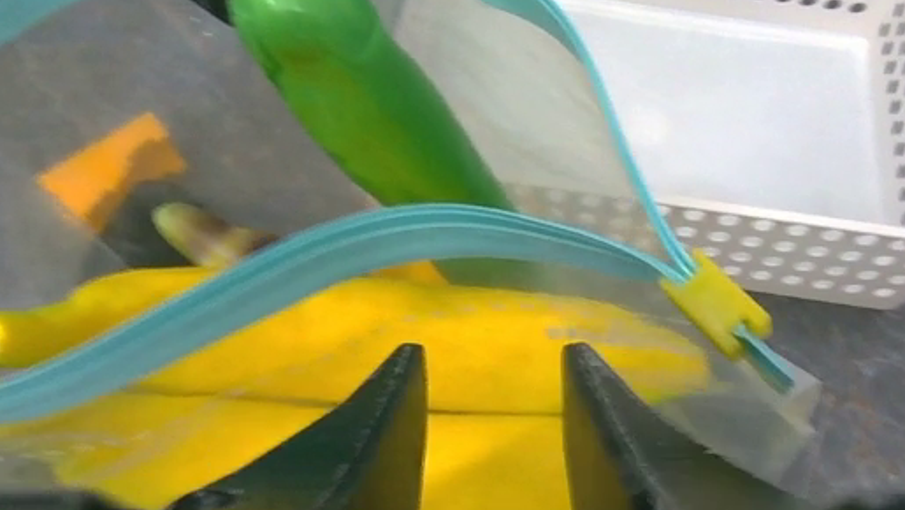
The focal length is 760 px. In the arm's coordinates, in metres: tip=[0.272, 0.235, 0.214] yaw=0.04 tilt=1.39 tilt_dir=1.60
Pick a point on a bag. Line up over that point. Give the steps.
Bag: pixel (69, 102)
Spot straight below the gripper: (485, 421)
Offset right in the image ≈ -0.232 m
Offset up in the image ≈ 0.231 m
Image right, in the arm's axes = (cos(yaw), sin(yaw)) = (cos(0.04), sin(0.04)) = (0.999, 0.040)
Image up, in the arm's axes = (-sin(yaw), cos(yaw)) = (-0.040, 0.999)
Move = offset right × image right + offset up × image up = -0.232 × (0.999, 0.040) + 0.231 × (-0.040, 0.999) = (-0.241, 0.221) m
Target = tip + move = (0.272, 0.235) + (-0.241, 0.221) = (0.031, 0.456) m
Distance to move = √((-0.241)² + 0.221²) = 0.327 m
Lined up before moving (within 0.02 m)? 0.327 ≥ 0.02, so no
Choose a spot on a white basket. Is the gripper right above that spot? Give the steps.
White basket: pixel (767, 6)
Spot straight below the gripper: (485, 421)
Offset right in the image ≈ 0.172 m
Offset up in the image ≈ 0.303 m
Image right, in the arm's axes = (cos(yaw), sin(yaw)) = (cos(0.04), sin(0.04)) = (0.999, 0.040)
Image up, in the arm's axes = (-sin(yaw), cos(yaw)) = (-0.040, 0.999)
Move = offset right × image right + offset up × image up = 0.172 × (0.999, 0.040) + 0.303 × (-0.040, 0.999) = (0.160, 0.310) m
Target = tip + move = (0.272, 0.235) + (0.160, 0.310) = (0.432, 0.545) m
Distance to move = √(0.160² + 0.310²) = 0.349 m
Lined up (within 0.02 m)? 0.349 ≥ 0.02, so no
